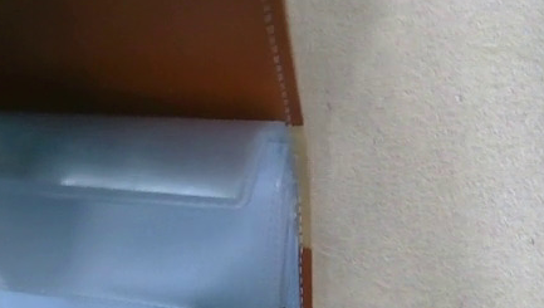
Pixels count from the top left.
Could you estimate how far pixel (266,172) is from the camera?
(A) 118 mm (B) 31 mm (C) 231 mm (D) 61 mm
A
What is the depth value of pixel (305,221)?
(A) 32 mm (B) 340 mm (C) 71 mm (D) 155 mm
D
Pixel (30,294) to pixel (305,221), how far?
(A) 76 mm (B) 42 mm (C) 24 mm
A
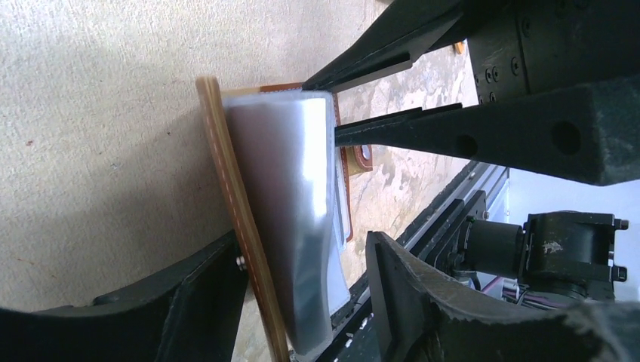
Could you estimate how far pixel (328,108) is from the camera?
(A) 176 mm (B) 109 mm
B
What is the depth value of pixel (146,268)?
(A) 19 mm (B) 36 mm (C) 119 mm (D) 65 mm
C
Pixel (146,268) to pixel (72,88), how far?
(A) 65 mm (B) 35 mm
A
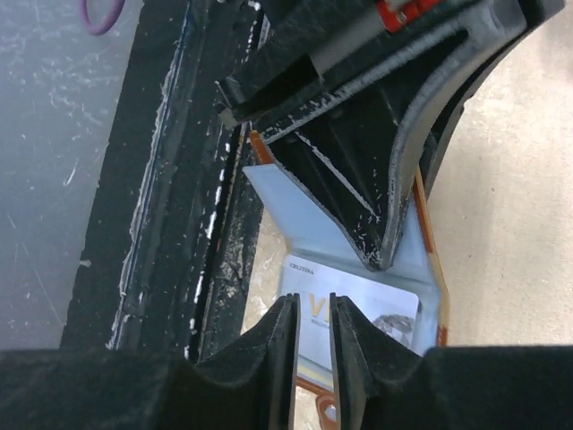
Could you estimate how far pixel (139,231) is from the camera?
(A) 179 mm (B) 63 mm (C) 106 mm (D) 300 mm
D
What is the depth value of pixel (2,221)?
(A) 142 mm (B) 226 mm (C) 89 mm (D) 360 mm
D
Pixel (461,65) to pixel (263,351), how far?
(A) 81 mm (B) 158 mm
A
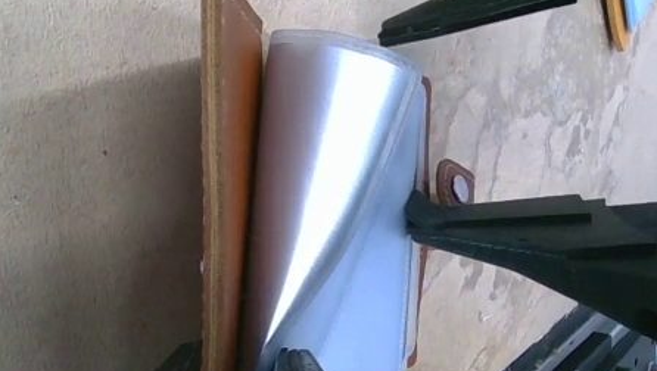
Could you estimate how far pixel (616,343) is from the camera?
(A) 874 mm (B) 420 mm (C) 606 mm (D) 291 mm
B
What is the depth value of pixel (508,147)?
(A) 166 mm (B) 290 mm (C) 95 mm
B
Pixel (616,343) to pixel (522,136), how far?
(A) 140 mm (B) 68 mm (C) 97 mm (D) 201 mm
D
